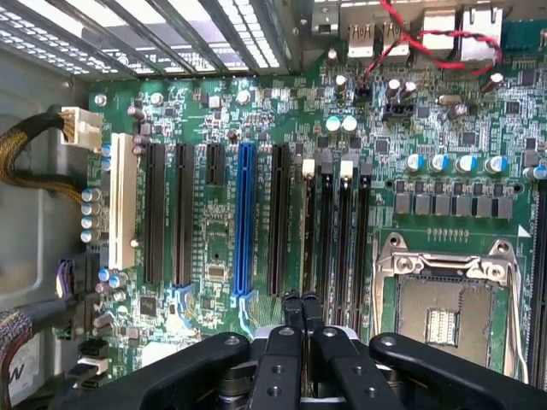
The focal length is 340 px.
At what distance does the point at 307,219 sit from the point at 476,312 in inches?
4.17

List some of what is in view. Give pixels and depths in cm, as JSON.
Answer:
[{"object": "motherboard", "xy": [214, 248], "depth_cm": 21.5}]

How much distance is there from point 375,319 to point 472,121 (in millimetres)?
120

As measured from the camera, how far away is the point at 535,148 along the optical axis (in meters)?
0.177

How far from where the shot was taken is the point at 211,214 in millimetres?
214

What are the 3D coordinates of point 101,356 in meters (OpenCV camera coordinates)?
(-0.117, 0.101, 0.227)

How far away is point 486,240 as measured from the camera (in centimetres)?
18.3

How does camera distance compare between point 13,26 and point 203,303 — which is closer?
point 13,26

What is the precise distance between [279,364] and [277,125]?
0.148 m

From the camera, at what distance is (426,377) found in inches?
3.50

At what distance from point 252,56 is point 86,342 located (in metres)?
0.216

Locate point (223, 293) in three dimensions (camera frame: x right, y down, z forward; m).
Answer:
(-0.031, 0.054, 0.214)

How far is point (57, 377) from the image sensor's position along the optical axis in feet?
0.747

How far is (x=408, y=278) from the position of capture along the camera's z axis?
0.189 meters

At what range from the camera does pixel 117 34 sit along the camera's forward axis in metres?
0.161

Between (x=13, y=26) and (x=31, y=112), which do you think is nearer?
(x=13, y=26)

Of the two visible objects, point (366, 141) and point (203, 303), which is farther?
point (203, 303)

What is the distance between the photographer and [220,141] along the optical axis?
8.32 inches
